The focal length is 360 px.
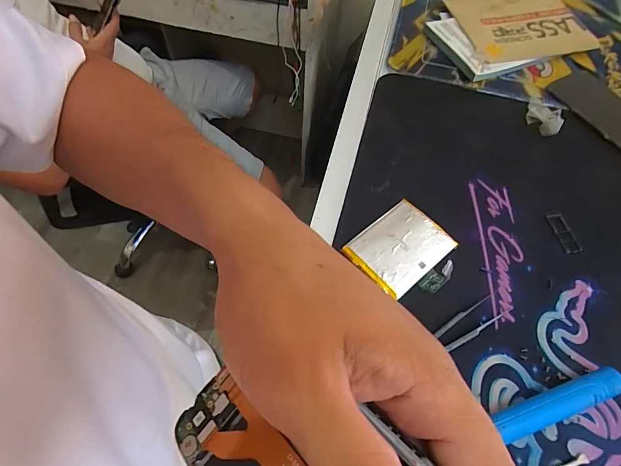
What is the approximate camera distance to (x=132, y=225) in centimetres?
113.3

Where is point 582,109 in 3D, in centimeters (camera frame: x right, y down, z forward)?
(30.5, -13.8, 40.4)

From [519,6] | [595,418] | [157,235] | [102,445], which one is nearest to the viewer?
[102,445]

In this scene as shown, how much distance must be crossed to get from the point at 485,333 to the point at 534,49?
38.2 cm

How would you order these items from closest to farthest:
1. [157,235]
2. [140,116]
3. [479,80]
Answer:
[140,116], [479,80], [157,235]

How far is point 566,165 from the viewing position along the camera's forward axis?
1.219 feet

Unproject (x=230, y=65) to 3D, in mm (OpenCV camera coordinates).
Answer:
(-274, -573, 1232)

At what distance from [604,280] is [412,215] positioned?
168 mm

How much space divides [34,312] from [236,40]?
1.156 metres

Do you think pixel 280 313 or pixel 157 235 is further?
pixel 157 235

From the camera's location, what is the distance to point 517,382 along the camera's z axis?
0.864ft

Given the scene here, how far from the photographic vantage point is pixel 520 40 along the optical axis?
18.00 inches

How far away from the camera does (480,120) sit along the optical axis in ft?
1.289

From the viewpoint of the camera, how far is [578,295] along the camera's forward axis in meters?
0.299

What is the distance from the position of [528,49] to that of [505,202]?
0.246 meters

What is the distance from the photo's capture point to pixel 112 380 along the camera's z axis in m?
0.192

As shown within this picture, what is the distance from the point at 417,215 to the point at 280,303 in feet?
0.749

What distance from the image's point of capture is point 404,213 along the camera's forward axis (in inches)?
12.68

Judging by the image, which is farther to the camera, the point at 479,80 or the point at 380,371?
the point at 479,80

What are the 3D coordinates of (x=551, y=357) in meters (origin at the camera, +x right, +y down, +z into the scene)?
(0.182, 0.094, 0.273)

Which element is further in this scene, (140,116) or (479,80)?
(479,80)

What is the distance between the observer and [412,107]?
405 mm

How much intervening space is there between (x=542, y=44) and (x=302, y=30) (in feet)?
2.443
